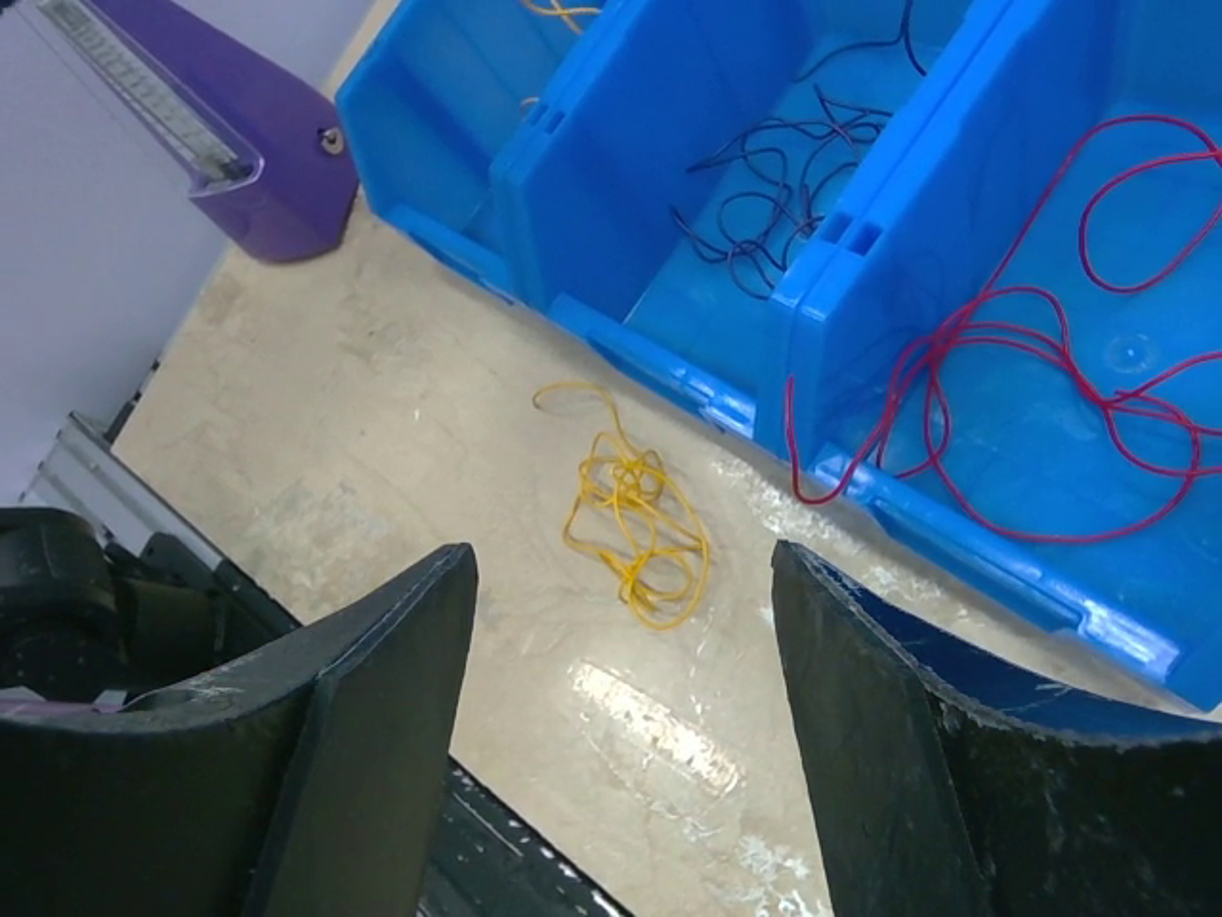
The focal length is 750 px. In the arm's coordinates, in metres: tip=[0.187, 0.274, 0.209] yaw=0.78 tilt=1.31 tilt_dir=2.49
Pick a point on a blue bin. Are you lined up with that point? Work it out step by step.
Blue bin: at (1066, 65)
Going straight down, the gripper lands at: (838, 676)
Gap right in the image: about 0.121 m
Gap up in the image: about 0.198 m
Image right, in the arm's axes = (cos(yaw), sin(yaw)) = (cos(0.78), sin(0.78)) = (0.711, 0.703)
Image up, in the arm's axes = (-sin(yaw), cos(yaw)) = (-0.703, 0.711)
Move = gap right * image right + gap up * image up = 0.121 * (0.711, 0.703) + 0.198 * (-0.703, 0.711) = (-0.053, 0.226) m
Target = tip + move = (0.187, 0.274) + (-0.053, 0.226) = (0.134, 0.500) m
Distance to move = sqrt((-0.053)^2 + 0.226^2) = 0.232 m
Lined up (within 0.02 m)? 0.232 >= 0.02, so no
